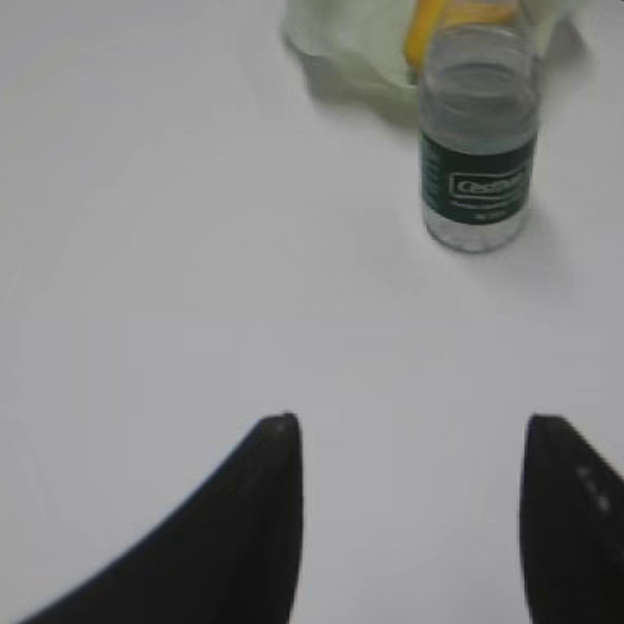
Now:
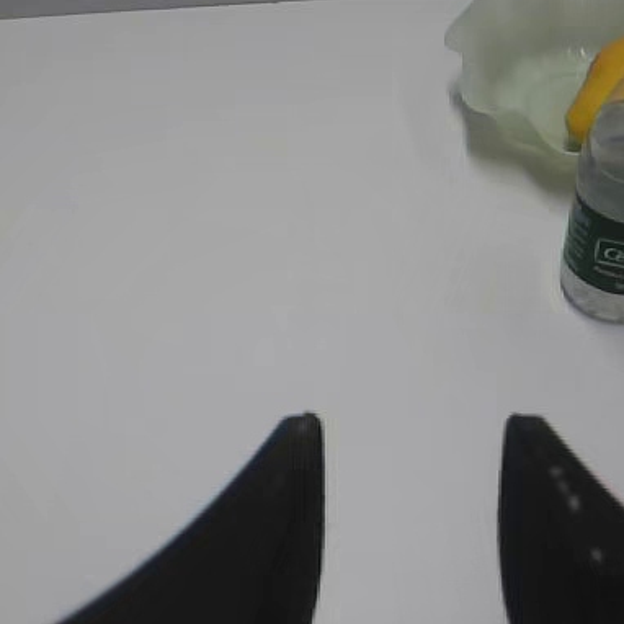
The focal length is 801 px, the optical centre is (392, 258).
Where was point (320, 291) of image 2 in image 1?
[176, 272]
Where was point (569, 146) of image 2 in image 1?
[410, 78]
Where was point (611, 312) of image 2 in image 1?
[476, 243]
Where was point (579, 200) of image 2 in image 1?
[425, 137]
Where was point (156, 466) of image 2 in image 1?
[24, 494]
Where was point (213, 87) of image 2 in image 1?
[18, 65]
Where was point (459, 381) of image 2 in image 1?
[336, 340]
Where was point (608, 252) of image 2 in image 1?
[462, 185]
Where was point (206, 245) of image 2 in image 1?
[40, 244]
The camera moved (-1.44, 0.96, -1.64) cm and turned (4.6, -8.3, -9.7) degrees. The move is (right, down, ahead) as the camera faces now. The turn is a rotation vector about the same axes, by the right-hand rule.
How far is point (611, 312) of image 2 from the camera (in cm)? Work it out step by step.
In image 1: (476, 243)
Lens distortion: small
Without the rotation = (476, 243) rotated by (-4.6, 8.3, 9.7) degrees = (592, 332)
Shift in y = 332 - 312 = 20 px
Pixels from centre = 332 - 258 = 74 px
Depth = (focal length * move down - pixels from centre * move ahead) / shift = (801 * 0.96 - 74 * (-1.64)) / 20 = (768.96 - (-121.36)) / 20 = 890.32 / 20 = 44.5 cm
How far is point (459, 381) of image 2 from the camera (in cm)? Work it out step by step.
In image 1: (336, 340)
Lens distortion: small
Without the rotation = (336, 340) rotated by (-4.6, 8.3, 9.7) degrees = (433, 404)
Shift in x = 433 - 459 = -26 px
Pixels from centre = 433 - 392 = 41 px
Depth = (focal length * move right - pixels from centre * move ahead) / shift = (801 * (-1.44) - 41 * (-1.64)) / (-26) = (-1153.44 - (-67.24)) / (-26) = -1086.2 / (-26) = 41.8 cm
